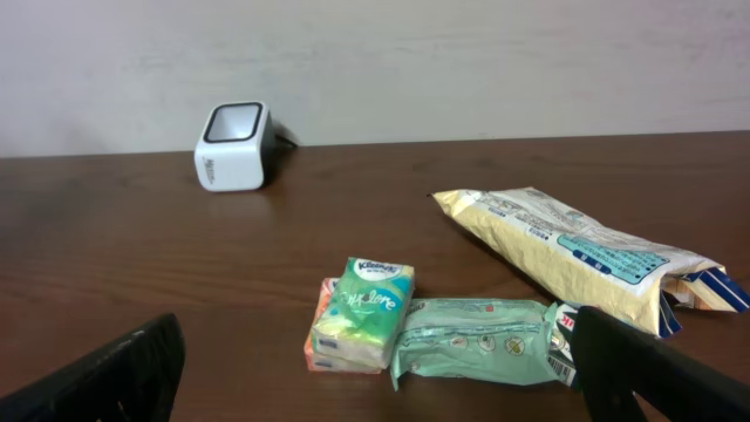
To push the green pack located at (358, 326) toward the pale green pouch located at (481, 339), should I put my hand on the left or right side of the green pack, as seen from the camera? Left.
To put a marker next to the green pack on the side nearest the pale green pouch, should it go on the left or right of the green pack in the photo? Right.
